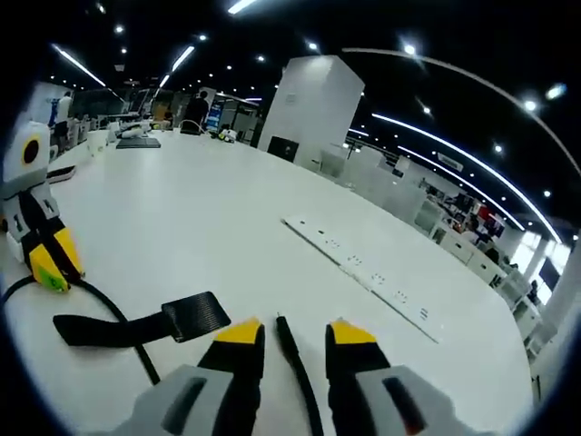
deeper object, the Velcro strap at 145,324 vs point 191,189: Point 191,189
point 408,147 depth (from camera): 4.655m
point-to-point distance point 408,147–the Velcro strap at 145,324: 6.412m
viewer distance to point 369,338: 0.080m
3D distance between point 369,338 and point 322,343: 0.067m
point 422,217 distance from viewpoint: 1.782m
